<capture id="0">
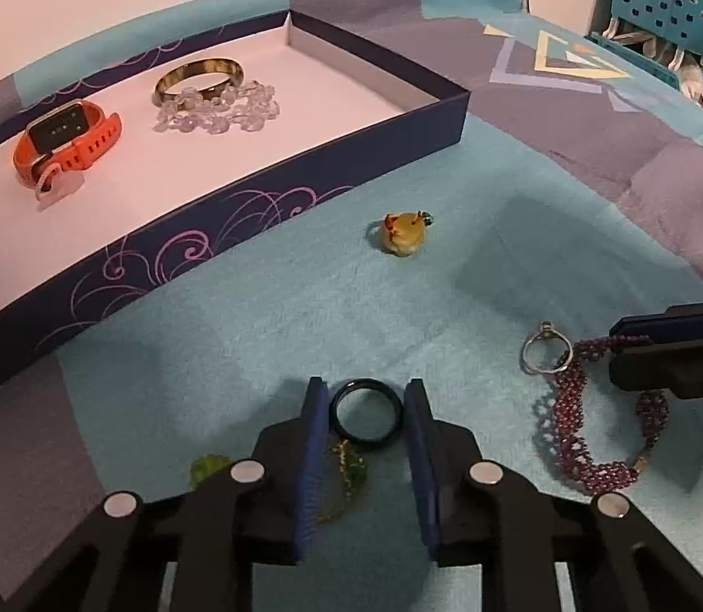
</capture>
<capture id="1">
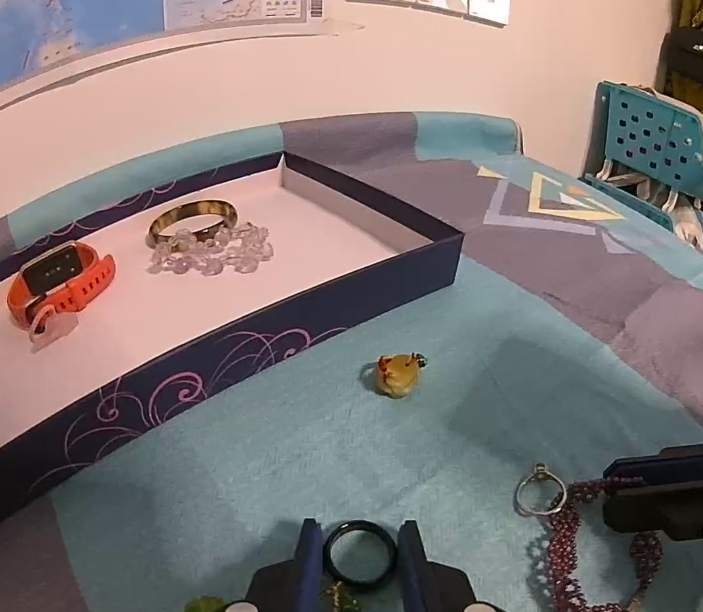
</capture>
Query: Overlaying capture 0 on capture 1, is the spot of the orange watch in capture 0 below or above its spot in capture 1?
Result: above
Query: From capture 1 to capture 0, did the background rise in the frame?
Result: yes
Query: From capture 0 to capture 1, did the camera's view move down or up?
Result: up
